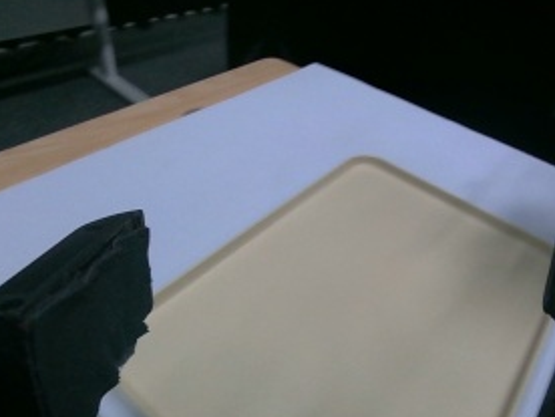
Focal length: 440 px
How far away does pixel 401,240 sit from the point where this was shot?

43.7 centimeters

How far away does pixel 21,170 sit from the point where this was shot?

49.4 centimeters

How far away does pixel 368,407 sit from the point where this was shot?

30.4 centimeters

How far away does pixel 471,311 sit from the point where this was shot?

37.6 centimeters

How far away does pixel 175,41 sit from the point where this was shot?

231.6 centimeters

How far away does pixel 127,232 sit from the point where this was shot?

8.7 centimeters

